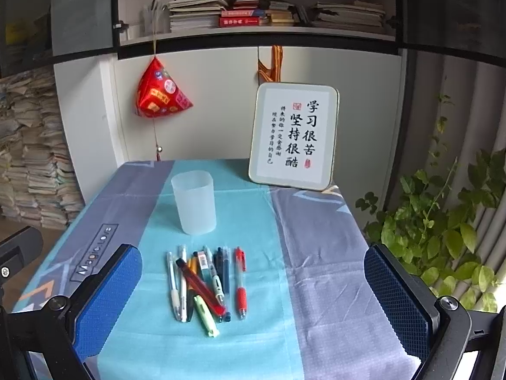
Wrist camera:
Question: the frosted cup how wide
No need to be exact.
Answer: About 7 centimeters.

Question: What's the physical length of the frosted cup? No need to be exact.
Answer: About 12 centimeters.

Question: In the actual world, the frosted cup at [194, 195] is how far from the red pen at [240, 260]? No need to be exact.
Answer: About 13 centimeters.

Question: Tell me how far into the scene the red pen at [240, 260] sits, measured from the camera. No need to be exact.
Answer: About 40 centimeters.

